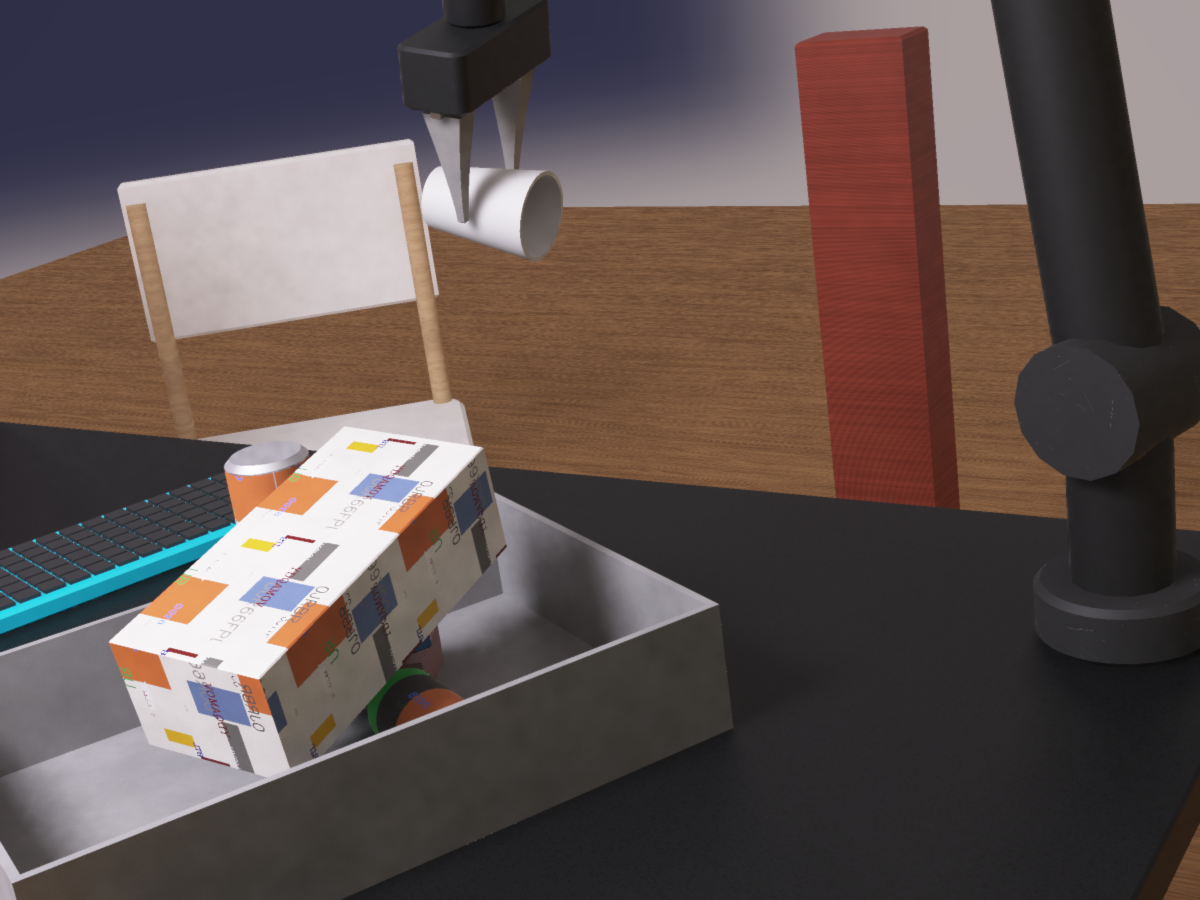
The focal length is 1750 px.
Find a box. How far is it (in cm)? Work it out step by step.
Position in the image: (311, 601)
Opposite edges: (161, 747), (484, 452)
Size in pixels = √((484 - 161)² + (747 - 452)²) = 437 px
Physical size ≈ 23.2 cm
Distance from the camera = focal length × physical size / size in pixels = 1750 × 23.2 / 437 = 92.9 cm
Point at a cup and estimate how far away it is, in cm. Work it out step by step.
Position in the image: (500, 209)
Opposite edges: (422, 210), (561, 217)
Size in pixels = √((561 - 422)² + (217 - 210)²) = 139 px
Physical size ≈ 10.5 cm
Distance from the camera = focal length × physical size / size in pixels = 1750 × 10.5 / 139 = 132.2 cm
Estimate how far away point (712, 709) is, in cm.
95.1
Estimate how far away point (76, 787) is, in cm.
99.0
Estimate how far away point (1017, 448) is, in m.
3.402
